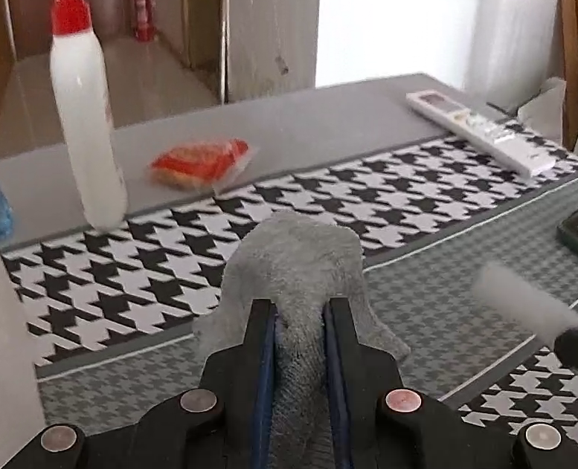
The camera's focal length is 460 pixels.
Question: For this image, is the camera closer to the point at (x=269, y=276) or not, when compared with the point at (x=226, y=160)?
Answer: yep

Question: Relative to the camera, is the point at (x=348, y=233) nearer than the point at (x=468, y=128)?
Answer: yep

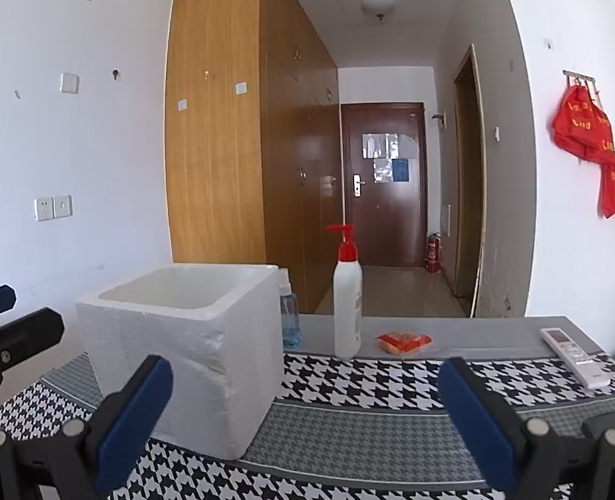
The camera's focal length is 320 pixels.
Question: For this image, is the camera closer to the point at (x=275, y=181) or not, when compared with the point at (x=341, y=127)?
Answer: yep

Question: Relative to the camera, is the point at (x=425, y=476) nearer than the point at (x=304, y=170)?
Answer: yep

